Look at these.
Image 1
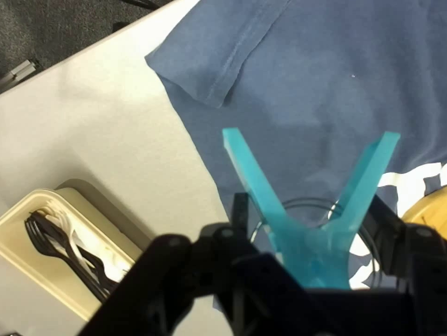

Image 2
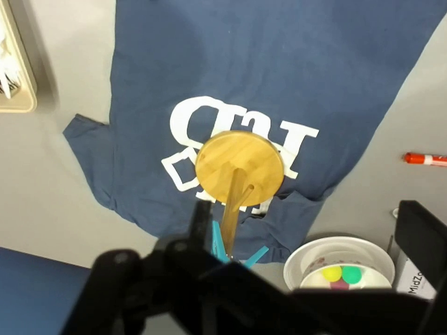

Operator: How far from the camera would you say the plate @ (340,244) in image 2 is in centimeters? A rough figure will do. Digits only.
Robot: 68
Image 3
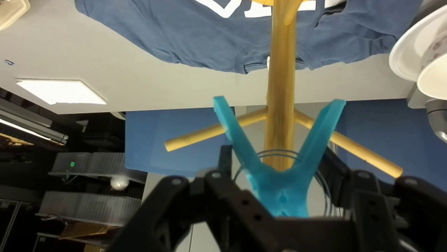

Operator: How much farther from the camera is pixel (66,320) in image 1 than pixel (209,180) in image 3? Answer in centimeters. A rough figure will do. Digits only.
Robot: 49
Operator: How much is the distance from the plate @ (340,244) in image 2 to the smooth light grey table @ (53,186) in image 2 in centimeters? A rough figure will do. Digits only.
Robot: 61
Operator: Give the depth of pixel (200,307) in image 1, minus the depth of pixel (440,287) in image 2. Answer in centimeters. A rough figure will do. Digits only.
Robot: 44
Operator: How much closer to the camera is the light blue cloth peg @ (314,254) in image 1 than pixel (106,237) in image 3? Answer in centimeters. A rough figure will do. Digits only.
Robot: 189
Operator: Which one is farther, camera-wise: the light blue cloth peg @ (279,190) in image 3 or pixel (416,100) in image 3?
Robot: pixel (416,100) in image 3
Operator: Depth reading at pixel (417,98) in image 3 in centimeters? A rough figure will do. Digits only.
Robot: 56
